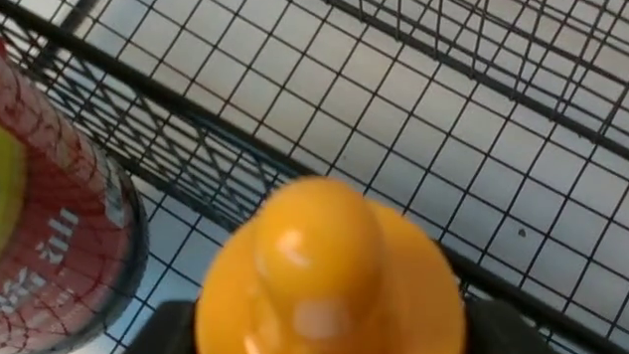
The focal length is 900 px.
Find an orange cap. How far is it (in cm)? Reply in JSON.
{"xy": [329, 310], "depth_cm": 8.4}
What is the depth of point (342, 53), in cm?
34.0
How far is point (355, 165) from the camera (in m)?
0.324
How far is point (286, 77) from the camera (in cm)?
33.7
